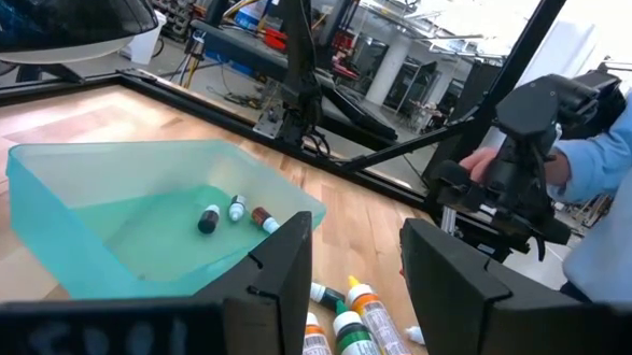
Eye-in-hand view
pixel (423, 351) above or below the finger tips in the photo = below
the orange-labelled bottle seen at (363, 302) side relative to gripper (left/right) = right
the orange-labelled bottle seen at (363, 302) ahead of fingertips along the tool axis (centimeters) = 17.7
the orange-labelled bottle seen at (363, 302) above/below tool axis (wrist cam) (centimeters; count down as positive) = +18.3
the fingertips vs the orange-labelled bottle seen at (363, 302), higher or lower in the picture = higher
